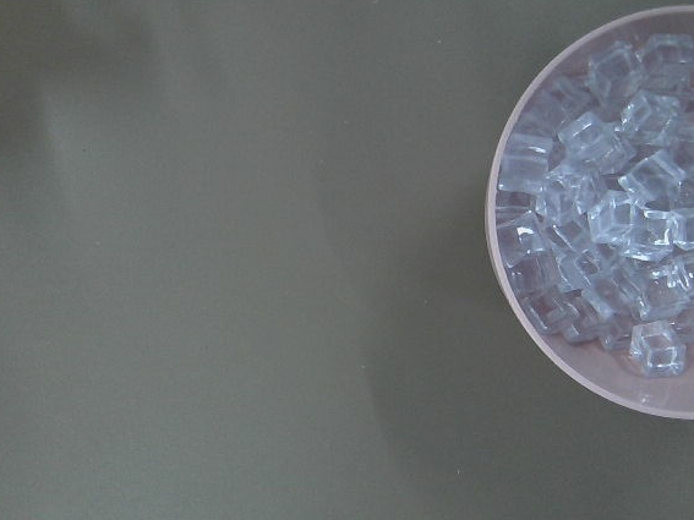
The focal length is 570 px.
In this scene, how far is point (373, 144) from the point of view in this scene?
367 millimetres

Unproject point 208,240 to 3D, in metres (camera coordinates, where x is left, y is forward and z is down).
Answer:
(0.089, 0.365, -0.013)

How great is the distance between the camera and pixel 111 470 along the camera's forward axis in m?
0.364

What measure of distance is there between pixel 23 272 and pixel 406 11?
11.78 inches

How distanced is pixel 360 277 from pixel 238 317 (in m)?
0.083

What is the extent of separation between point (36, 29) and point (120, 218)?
5.32 inches

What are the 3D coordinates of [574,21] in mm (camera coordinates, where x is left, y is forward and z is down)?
(-148, 369, -155)

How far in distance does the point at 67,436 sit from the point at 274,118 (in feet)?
0.801

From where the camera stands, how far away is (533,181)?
0.964 feet

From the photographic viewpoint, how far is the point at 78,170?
1.194 ft

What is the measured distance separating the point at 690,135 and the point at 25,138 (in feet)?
1.314

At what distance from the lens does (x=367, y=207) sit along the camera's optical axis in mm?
367

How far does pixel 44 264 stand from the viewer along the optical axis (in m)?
0.363

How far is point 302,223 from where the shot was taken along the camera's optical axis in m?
0.366

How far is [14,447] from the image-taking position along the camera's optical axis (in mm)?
363

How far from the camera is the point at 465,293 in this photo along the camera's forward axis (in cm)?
36.8

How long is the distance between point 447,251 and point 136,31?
0.247 m

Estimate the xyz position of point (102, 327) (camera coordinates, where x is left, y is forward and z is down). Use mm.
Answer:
(157, 364, 43)
